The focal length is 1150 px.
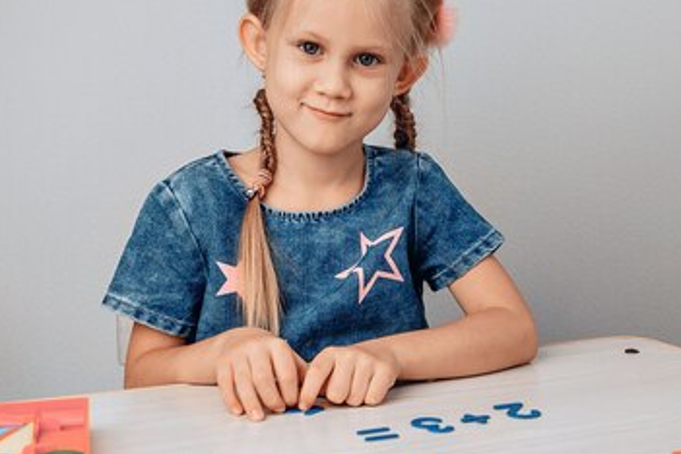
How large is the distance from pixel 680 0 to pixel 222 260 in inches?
45.7

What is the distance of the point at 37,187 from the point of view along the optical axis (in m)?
1.62

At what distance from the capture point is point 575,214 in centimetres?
197

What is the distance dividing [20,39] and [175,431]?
0.87 meters

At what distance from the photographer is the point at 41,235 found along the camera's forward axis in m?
1.64

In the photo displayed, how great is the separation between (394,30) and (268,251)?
0.87 feet

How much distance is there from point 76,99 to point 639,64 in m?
0.97

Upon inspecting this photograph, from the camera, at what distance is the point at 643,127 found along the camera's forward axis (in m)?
2.01

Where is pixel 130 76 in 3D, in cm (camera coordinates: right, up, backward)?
(-30, 22, -165)

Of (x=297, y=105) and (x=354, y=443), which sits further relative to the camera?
(x=297, y=105)

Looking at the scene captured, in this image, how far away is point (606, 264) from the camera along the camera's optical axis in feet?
6.62

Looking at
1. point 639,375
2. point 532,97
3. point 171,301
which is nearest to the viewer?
point 639,375

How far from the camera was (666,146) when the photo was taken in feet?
6.70

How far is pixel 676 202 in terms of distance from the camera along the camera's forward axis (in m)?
2.07

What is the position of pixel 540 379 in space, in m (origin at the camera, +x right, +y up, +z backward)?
(0.18, -0.14, -1.02)

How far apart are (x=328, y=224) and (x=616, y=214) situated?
3.06 feet

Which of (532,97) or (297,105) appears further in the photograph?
(532,97)

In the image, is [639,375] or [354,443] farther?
[639,375]

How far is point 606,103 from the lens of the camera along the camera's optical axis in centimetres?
196

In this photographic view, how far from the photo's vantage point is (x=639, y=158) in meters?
2.02

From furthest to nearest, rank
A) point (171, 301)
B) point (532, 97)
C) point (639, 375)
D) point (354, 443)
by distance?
point (532, 97)
point (171, 301)
point (639, 375)
point (354, 443)

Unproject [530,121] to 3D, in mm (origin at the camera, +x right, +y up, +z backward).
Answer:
(317, 176, -1899)

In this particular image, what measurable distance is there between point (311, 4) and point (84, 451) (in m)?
0.55
